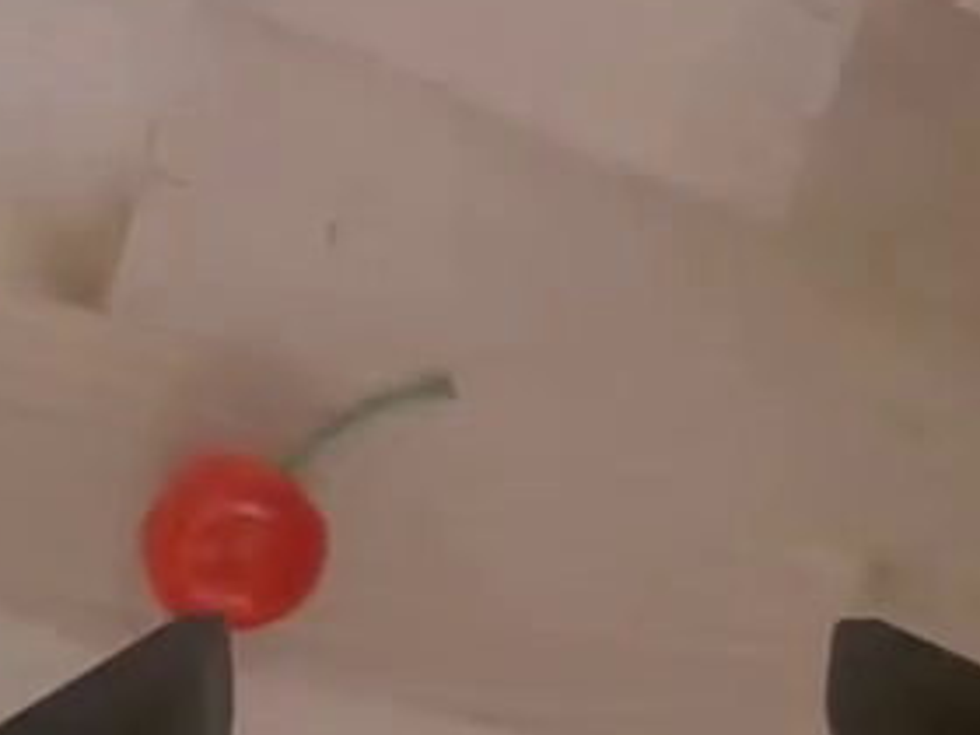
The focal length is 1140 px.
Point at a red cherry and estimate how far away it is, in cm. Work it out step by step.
Position in the image: (232, 523)
Endpoints: (145, 519), (322, 559)
Apparent size = sqrt((322 - 145)^2 + (559 - 519)^2) = 181 px
Physical size ≈ 2.6 cm
Depth = focal length * physical size / apparent size = 1140 * 2.6 / 181 = 16.4 cm
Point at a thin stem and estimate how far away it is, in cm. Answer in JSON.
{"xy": [428, 386], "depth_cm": 18.3}
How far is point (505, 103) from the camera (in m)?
0.177
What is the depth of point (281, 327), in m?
0.174
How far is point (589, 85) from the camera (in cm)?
18.0
